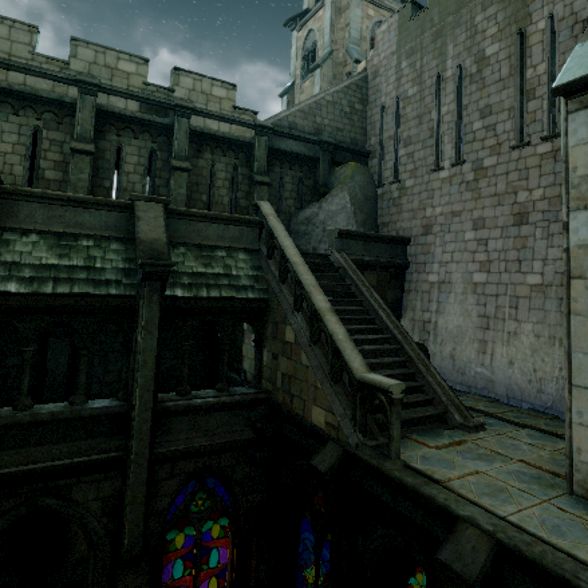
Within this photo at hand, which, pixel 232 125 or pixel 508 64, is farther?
pixel 232 125

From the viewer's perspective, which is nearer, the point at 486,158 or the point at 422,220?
the point at 486,158

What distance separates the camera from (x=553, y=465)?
7196mm

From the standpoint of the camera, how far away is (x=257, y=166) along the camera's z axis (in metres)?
15.6

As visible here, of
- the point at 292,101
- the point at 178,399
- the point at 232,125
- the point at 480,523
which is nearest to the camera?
the point at 480,523

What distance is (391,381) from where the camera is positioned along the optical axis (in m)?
7.44

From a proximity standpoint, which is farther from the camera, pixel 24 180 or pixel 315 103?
pixel 315 103

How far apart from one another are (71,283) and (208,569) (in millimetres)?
12678

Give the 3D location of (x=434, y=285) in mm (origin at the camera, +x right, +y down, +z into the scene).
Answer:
(4686, -314, 13879)

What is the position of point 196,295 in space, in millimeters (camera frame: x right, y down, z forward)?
(-2304, -30, 10593)

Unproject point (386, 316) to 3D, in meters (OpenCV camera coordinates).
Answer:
(2.55, 0.57, 11.61)

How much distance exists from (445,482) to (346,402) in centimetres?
243

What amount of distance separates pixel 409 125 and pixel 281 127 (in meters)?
4.92

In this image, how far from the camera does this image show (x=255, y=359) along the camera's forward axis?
11.8 metres

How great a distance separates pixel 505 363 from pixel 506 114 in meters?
7.28

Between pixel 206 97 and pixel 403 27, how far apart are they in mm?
8533

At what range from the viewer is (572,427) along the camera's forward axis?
6.19m

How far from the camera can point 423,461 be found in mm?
7342

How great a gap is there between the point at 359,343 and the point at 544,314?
4.74 meters

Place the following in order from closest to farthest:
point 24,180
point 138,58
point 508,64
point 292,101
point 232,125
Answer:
point 508,64
point 24,180
point 138,58
point 232,125
point 292,101

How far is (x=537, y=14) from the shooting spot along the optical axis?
10.9 meters

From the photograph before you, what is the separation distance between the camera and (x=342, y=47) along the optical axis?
2227 cm

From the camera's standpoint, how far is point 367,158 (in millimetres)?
17964
